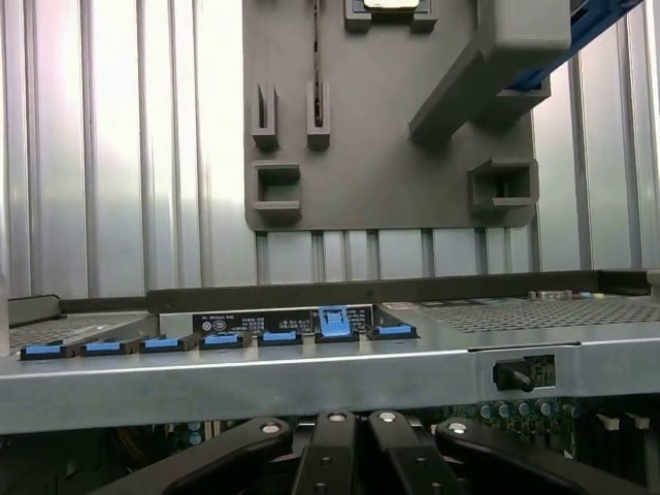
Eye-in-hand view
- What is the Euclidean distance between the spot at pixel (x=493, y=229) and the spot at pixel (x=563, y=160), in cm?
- about 7.6 cm
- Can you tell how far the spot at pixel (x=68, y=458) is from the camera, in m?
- about 0.174 m
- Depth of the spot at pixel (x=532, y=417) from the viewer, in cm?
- about 27.3 cm
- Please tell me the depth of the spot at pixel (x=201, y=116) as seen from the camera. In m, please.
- about 0.294 m
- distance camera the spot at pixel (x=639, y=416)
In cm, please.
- about 26.6 cm
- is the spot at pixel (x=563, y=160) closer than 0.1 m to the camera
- nope
